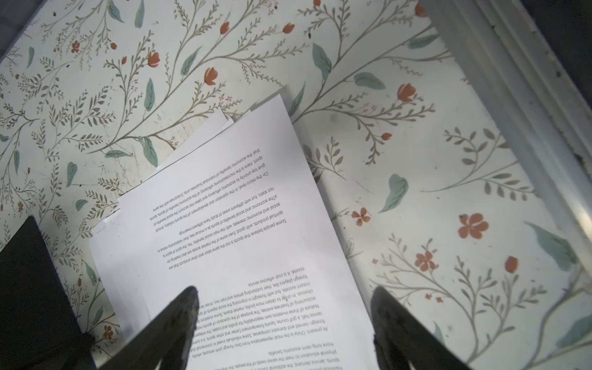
| distance from camera to the point at (123, 100) (inches) | 9 |
| depth at the point at (402, 16) (inches) | 6 |
| the point at (348, 142) depth value (inches) | 6 |
| viewer distance to the point at (476, 105) (inches) | 5 |
| camera range to the point at (463, 305) (inches) | 5 |
| Distance (the point at (476, 105), the point at (463, 305)) (inches) | 5 |
| viewer distance to the point at (449, 208) (inches) | 5 |
| the point at (418, 269) camera distance (inches) | 6 |
